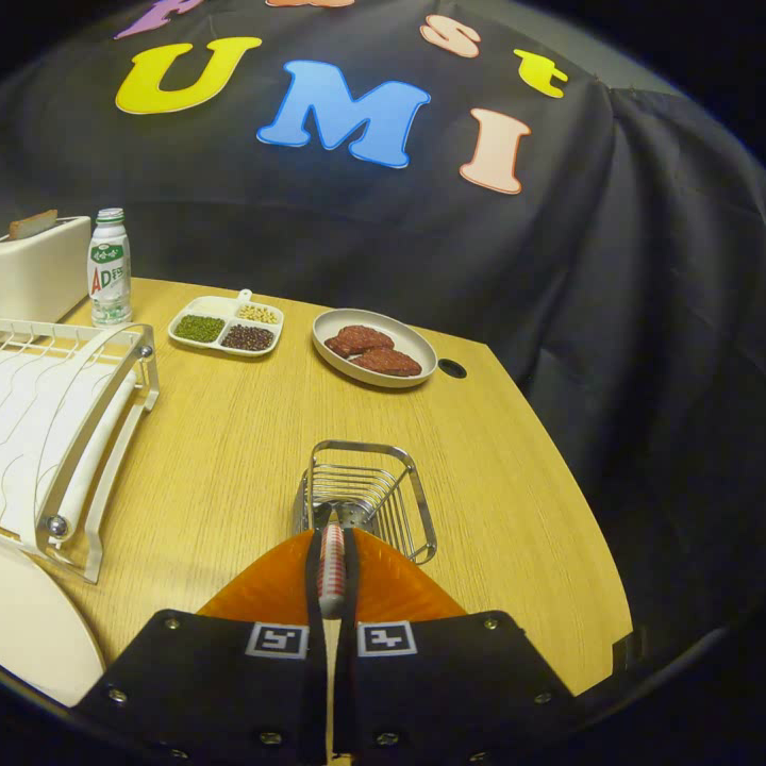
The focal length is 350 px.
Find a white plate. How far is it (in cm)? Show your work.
Position in the image: (336, 317)
Edges: (312, 330), (435, 367)
Size in the image = √((435 − 312)² + (367 − 330)²) = 128 px
Physical size ≈ 20.0 cm
Distance = focal length × physical size / size in the image = 350 × 20.0 / 128 = 54.7 cm
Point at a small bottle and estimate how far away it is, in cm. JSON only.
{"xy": [110, 248], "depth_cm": 33.0}
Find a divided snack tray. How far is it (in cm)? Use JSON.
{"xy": [214, 306], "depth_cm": 51.7}
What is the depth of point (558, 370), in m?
0.809
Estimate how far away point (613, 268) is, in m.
0.628
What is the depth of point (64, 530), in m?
0.137
